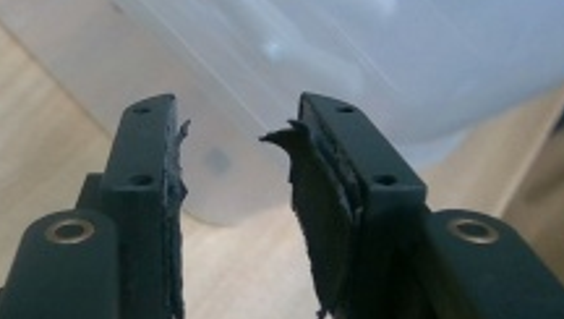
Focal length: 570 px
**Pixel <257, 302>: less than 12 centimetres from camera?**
No

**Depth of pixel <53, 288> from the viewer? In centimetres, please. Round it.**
Pixel <53, 288> sits about 6 centimetres away.

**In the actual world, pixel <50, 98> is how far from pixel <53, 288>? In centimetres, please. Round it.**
Just about 19 centimetres.

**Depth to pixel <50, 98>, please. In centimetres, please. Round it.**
Close to 23 centimetres.

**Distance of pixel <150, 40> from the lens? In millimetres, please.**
Maybe 168 millimetres.

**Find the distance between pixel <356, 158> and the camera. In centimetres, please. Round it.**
Looks like 9 centimetres.

